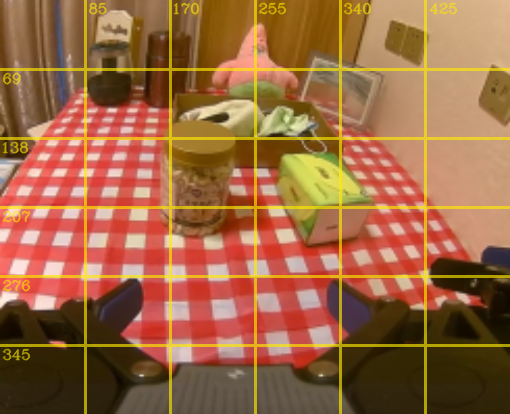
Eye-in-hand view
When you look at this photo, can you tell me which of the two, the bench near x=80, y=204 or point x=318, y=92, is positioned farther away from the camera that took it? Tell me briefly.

That would be point x=318, y=92.

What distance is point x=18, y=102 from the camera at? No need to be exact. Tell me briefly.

142 centimetres.

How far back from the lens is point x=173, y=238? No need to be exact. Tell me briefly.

Point x=173, y=238 sits about 41 centimetres away.

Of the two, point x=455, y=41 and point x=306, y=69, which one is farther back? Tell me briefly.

Probably point x=306, y=69.

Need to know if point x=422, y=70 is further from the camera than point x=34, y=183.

yes

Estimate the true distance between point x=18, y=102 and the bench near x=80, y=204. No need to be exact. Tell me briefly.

Somewhere around 173 centimetres.

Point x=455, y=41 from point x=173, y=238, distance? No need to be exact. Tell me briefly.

Straight line: 68 centimetres.

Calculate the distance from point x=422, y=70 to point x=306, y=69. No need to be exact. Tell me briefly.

I'd say 33 centimetres.

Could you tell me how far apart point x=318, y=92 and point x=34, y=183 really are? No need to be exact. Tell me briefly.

About 74 centimetres.

